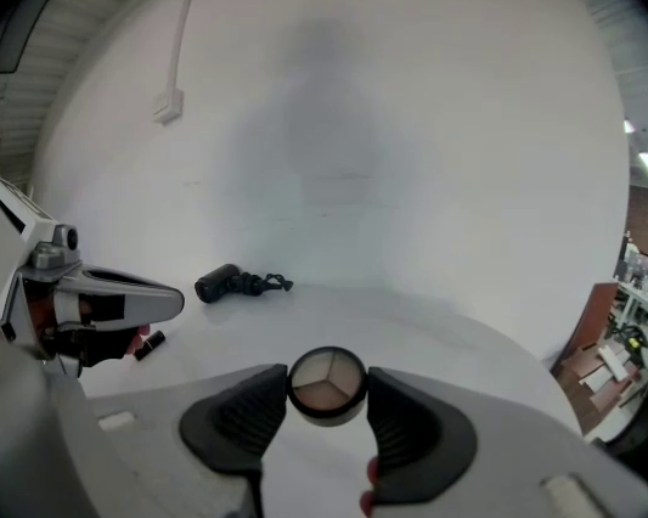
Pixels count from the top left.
**So how far away from us is the point at [326, 215] in this picture?
A: 0.255 m
B: 0.434 m**
B

**Estimate how far the point at [350, 397] lies from the point at [266, 153] in the physical scene.
A: 0.932 m
B: 0.486 m
C: 3.421 m
D: 1.785 m**
B

**Please give distance of the point at [206, 342] from the point at [230, 258].
A: 0.159 m
B: 0.270 m**
B

**Find the distance between the point at [230, 258] and the camera.
A: 0.500 m
B: 0.116 m
C: 0.241 m**
A

